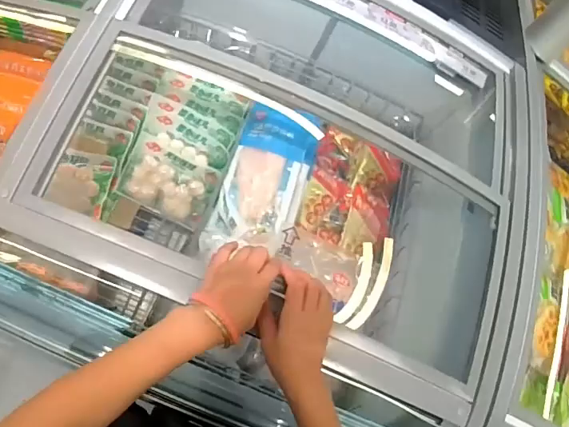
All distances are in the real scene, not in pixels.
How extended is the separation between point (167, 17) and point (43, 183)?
648 millimetres

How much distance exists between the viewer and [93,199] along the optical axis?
0.940 meters

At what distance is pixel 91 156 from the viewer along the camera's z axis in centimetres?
98.0

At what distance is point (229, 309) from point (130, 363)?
12.3 cm

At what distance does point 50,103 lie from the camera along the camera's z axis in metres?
0.603

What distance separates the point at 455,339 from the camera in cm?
72.2

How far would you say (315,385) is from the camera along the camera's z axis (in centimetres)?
50.4

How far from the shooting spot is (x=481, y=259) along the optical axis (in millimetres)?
778

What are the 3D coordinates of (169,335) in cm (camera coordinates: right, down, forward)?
(-10.5, 11.4, 43.8)

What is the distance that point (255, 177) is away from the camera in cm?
99.0

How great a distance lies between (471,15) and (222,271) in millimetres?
796

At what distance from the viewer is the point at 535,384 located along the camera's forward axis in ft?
3.348

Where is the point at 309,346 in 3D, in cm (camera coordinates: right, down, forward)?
(3.1, 14.2, 53.1)

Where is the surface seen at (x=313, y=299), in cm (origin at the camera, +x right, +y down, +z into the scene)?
(3.5, 9.4, 55.4)

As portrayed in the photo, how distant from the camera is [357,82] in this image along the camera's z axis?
3.552 feet
